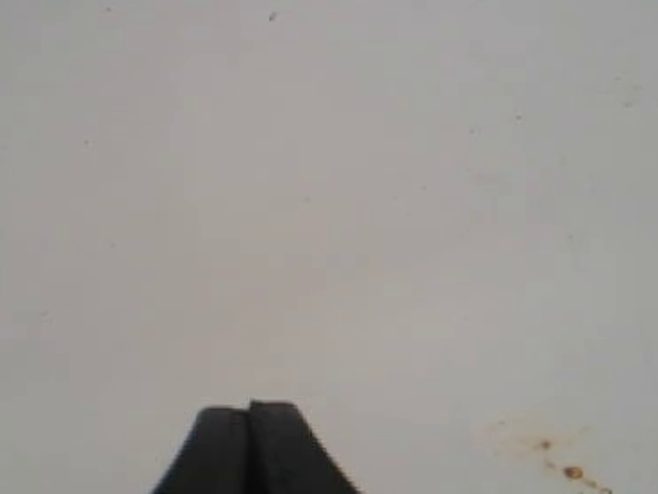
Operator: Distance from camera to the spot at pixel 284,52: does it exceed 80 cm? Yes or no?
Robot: no
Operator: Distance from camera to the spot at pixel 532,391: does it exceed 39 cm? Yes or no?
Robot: no
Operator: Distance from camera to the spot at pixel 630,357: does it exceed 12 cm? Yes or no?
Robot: yes
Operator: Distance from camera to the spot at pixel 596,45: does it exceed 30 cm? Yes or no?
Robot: yes
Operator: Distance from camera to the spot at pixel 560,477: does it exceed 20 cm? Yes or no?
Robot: yes
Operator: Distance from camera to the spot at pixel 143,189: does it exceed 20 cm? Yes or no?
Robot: yes
